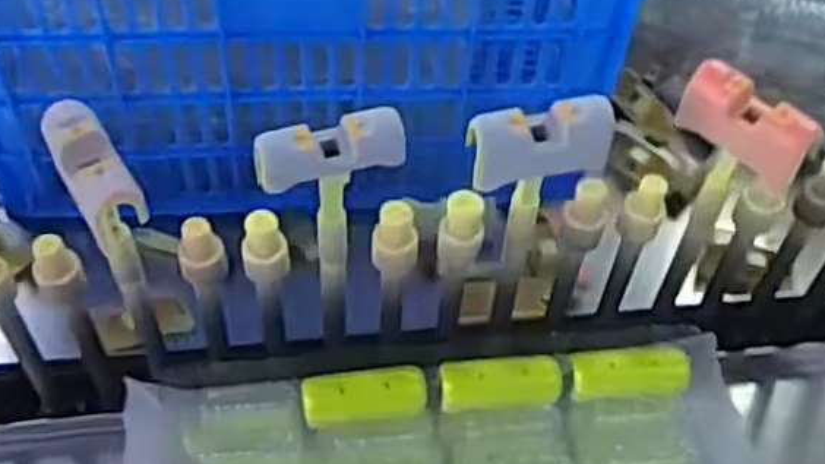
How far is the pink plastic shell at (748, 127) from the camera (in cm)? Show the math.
Edges: (685, 85), (803, 163)
True span ≈ 7.7 cm
Apparent span = √((803 − 685)² + (163 − 85)²) = 141 px
Focal length ≈ 980 px
Distance = focal length × true span ÷ apparent span = 980 × 7.7 ÷ 141 = 53.5 cm
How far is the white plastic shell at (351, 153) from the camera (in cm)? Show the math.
Edges: (254, 166), (404, 132)
True span ≈ 7.9 cm
Apparent span = √((404 − 254)² + (166 − 132)²) = 154 px
Distance = focal length × true span ÷ apparent span = 980 × 7.9 ÷ 154 = 50.3 cm
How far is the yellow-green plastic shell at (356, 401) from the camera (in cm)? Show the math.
Edges: (302, 403), (426, 389)
True span ≈ 7.9 cm
Apparent span = √((426 − 302)² + (403 − 389)²) = 125 px
Distance = focal length × true span ÷ apparent span = 980 × 7.9 ÷ 125 = 61.9 cm
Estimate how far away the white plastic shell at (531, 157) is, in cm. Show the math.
Edges: (467, 142), (614, 116)
True span ≈ 7.9 cm
Apparent span = √((614 − 467)² + (142 − 116)²) = 149 px
Distance = focal length × true span ÷ apparent span = 980 × 7.9 ÷ 149 = 52.0 cm
